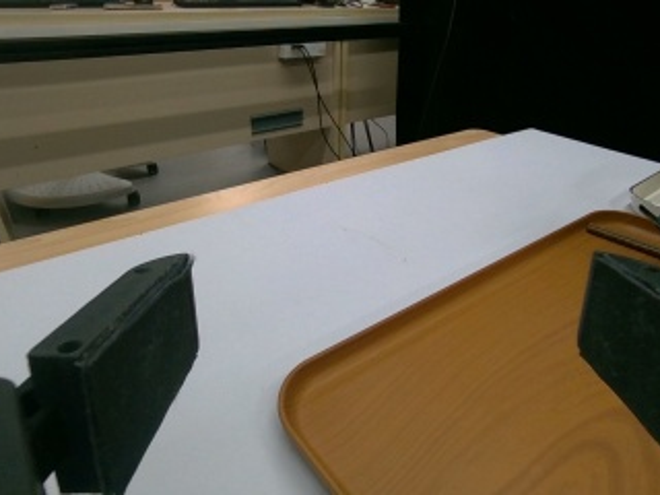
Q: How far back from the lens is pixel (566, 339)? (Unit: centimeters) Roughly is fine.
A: approximately 28 cm
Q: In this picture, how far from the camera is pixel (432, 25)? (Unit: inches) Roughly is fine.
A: approximately 53 in
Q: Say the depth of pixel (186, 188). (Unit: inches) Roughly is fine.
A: approximately 78 in
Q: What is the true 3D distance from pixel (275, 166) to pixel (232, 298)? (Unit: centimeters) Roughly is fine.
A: approximately 195 cm
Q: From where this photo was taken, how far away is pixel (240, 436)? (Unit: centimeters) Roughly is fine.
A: approximately 22 cm
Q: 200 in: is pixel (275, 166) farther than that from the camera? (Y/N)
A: N
